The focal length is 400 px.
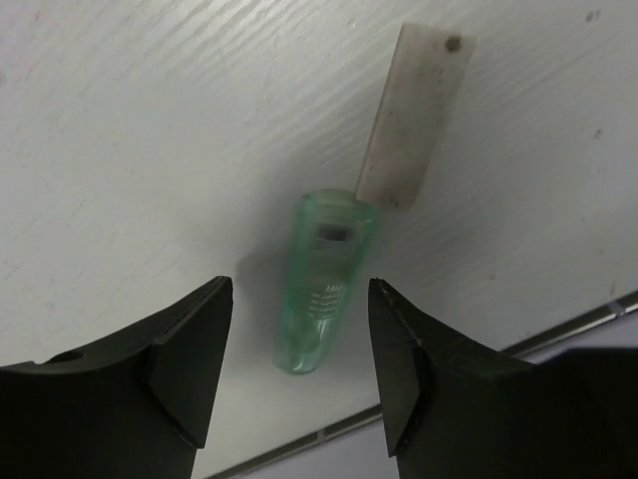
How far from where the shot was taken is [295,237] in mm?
150

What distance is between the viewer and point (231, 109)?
132mm

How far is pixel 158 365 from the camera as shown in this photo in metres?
0.081

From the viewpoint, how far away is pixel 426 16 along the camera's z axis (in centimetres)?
11.6

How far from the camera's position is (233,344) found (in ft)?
0.594

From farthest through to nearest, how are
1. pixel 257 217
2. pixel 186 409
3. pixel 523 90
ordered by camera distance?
pixel 257 217, pixel 523 90, pixel 186 409

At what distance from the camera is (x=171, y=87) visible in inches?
5.13

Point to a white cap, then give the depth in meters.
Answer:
(410, 118), 0.119 meters

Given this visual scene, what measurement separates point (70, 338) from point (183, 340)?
5.06 inches

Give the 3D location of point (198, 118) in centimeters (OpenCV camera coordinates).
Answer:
(-4.2, -4.1, 13.4)

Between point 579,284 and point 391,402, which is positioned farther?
point 579,284

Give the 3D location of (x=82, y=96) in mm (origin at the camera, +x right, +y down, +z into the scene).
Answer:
(-82, -49, 133)

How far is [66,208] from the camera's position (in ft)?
0.505

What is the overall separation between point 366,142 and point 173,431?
0.102 meters

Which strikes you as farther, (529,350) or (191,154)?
(529,350)

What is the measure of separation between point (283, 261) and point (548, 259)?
0.334 feet

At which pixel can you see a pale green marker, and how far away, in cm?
(325,289), 14.7 cm

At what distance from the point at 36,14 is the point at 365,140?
0.369 feet

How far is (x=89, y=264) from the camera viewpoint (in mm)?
166
